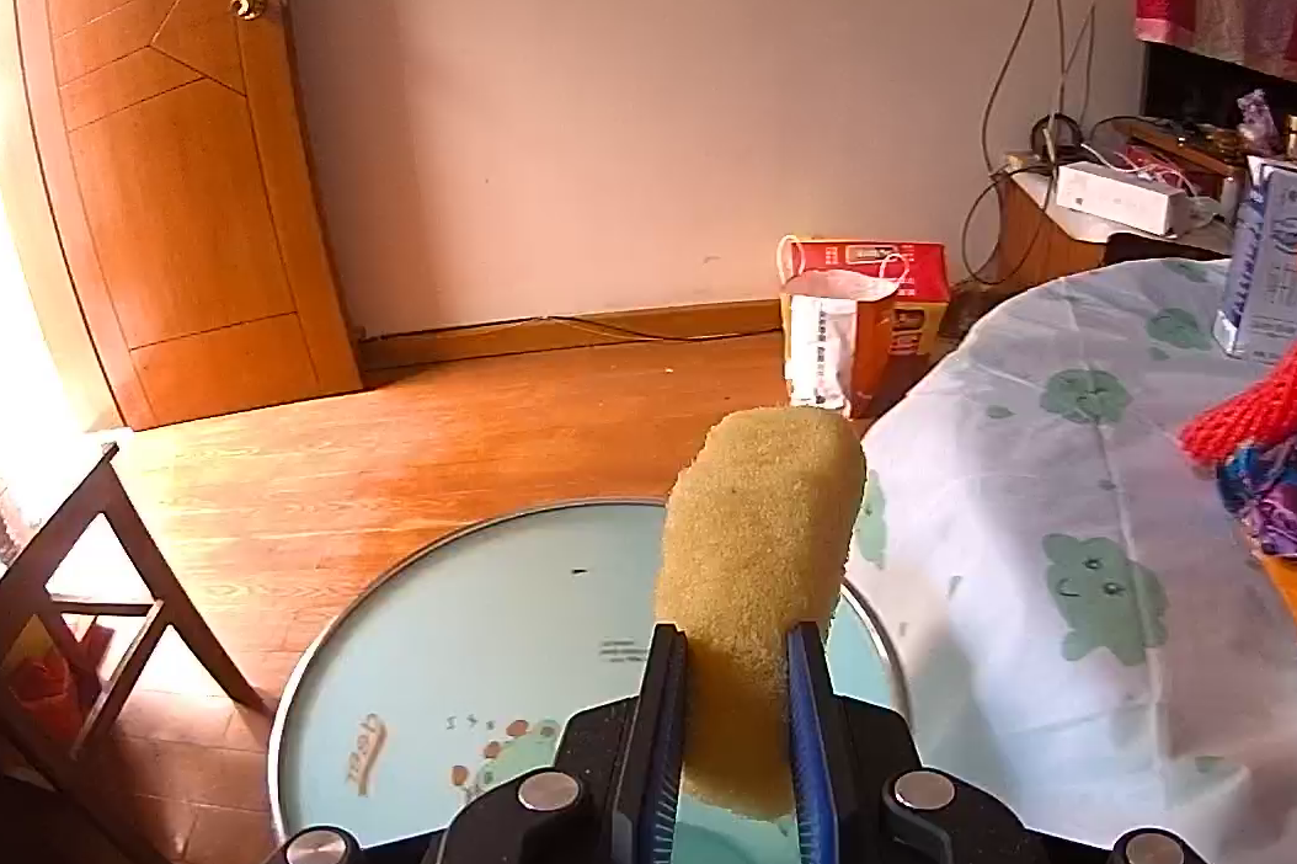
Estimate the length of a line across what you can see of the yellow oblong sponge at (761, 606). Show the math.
Physical span ≈ 3.0 cm
Edges: (657, 583), (828, 622)
Apparent span = √((828 - 657)² + (622 - 583)²) = 175 px
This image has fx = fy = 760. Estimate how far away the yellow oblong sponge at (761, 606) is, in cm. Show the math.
Depth = focal length · physical span / apparent span = 760 · 3.0 / 175 = 13.0 cm
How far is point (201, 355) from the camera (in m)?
1.563
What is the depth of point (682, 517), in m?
0.134
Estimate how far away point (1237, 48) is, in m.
1.309
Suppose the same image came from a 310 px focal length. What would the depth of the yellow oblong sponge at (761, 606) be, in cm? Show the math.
Depth = focal length · physical span / apparent span = 310 · 3.0 / 175 = 5.3 cm
